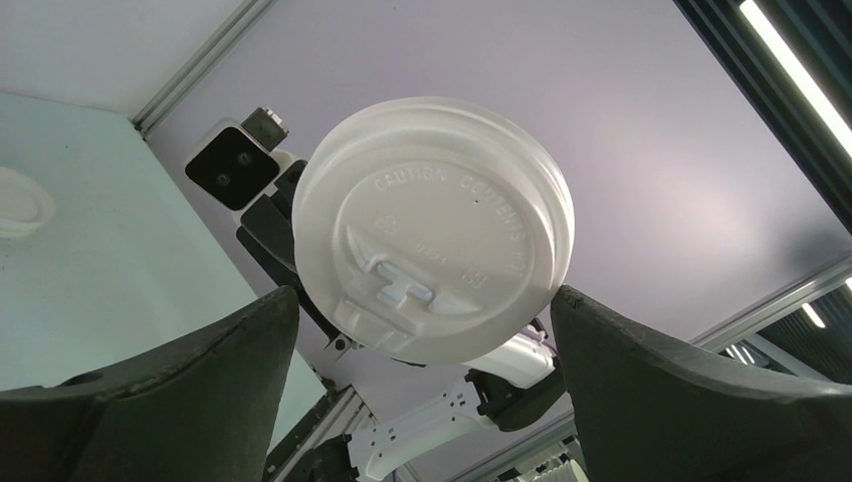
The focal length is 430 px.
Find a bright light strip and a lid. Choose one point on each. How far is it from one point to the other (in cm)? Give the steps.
Bright light strip: pixel (803, 80), depth ≈ 234.4 cm
Lid: pixel (433, 211), depth ≈ 11.8 cm
Difference across the image ≈ 223.3 cm
Depth difference = 234.4 − 11.8 = 222.6 cm
Straight-line distance = √(difference across the image² + depth difference²) = √(223.3² + 222.6²) = 315.3 cm
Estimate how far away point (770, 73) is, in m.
2.40
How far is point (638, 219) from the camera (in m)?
0.78
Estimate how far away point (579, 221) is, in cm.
79.9
